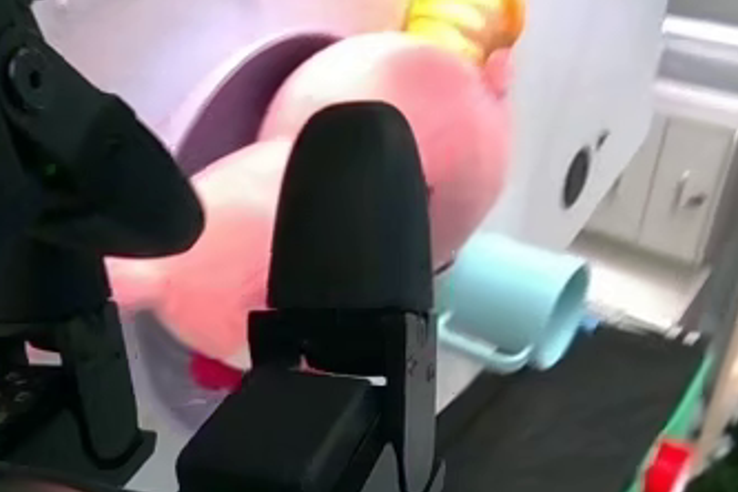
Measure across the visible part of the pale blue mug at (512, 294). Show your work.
Actual size ≈ 8.5 cm
Opposite edges: (491, 368), (527, 245)
Size in pixels = √((527 − 491)² + (368 − 245)²) = 128 px
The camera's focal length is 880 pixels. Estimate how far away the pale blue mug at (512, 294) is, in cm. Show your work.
Distance = focal length × actual size / size in pixels = 880 × 8.5 / 128 = 58.4 cm
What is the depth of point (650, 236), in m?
2.149
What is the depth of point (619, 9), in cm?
75.2
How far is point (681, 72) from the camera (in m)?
2.033
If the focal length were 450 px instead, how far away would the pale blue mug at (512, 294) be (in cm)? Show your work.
Distance = focal length × actual size / size in pixels = 450 × 8.5 / 128 = 29.9 cm
